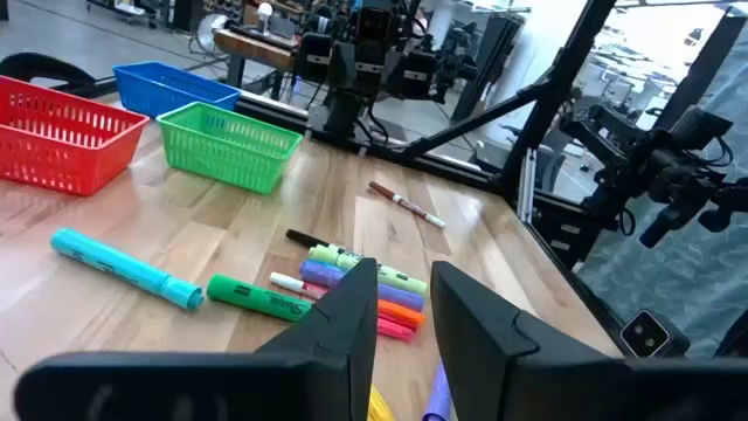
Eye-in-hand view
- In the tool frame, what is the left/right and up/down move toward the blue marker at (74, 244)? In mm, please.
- 243 millimetres to the left and 65 millimetres down
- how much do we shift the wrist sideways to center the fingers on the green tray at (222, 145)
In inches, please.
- 7.6 inches to the left
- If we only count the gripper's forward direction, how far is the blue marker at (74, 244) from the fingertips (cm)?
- 16.5 centimetres
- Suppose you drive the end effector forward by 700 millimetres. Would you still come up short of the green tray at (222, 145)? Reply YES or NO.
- NO
